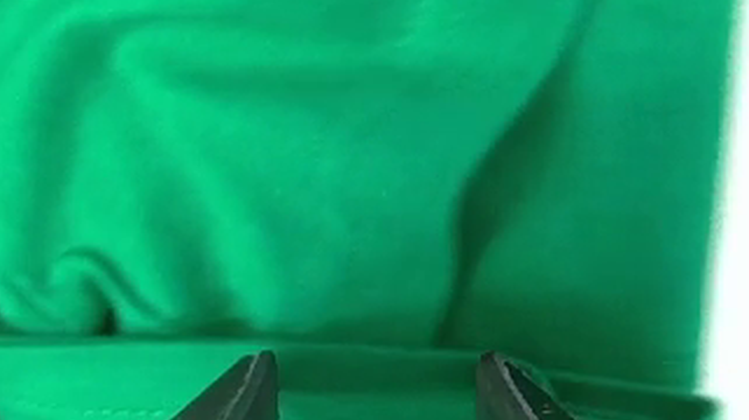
Should the end effector go left or right so it's aligned with the green cloth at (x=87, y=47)? Answer: Left.
how far in front of the tool tip is the green cloth, along the approach
(in centimetres) A rough figure will do. Answer: 4 cm.
